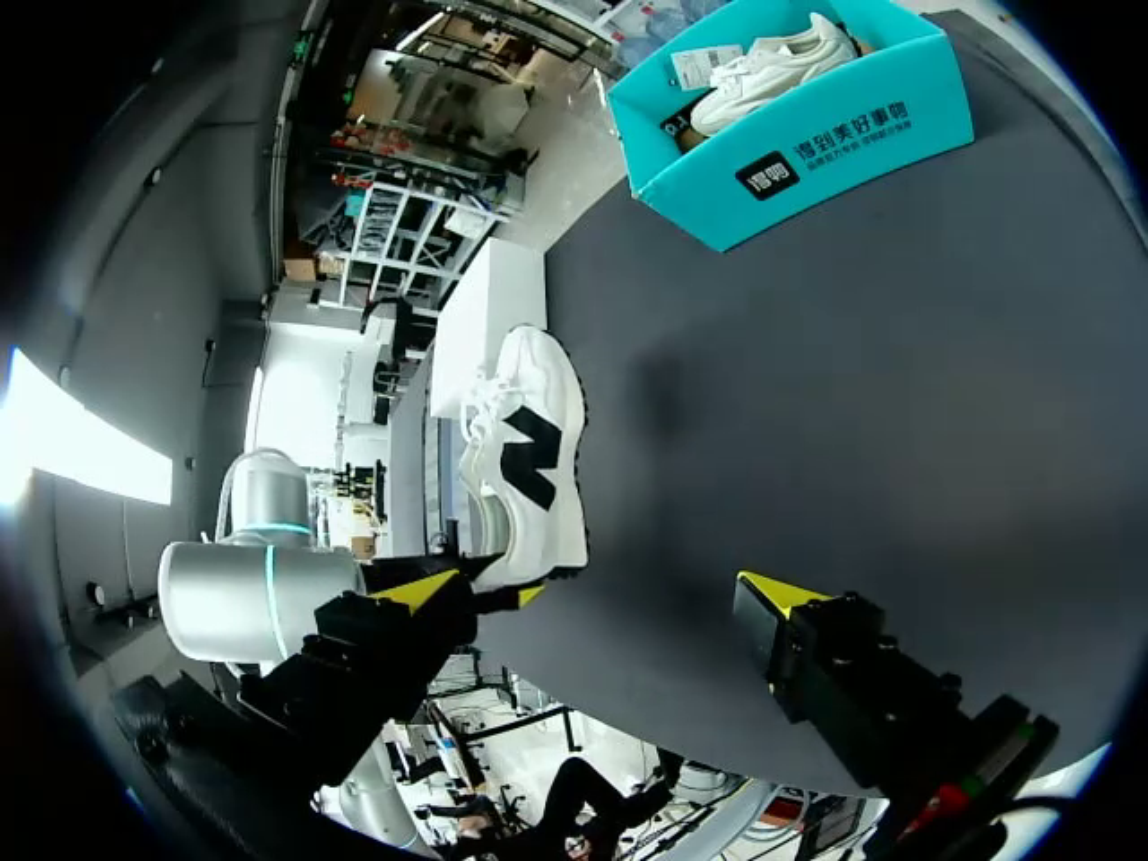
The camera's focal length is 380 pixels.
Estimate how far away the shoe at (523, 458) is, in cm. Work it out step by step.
Physical size ≈ 11.1 cm
Opposite edges: (468, 460), (574, 457)
Apparent size = √((574 − 468)² + (460 − 457)²) = 106 px
Depth = focal length × physical size ÷ apparent size = 380 × 11.1 ÷ 106 = 39.8 cm
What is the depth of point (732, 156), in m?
0.270
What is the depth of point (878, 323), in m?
0.280
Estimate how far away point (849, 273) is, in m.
0.300
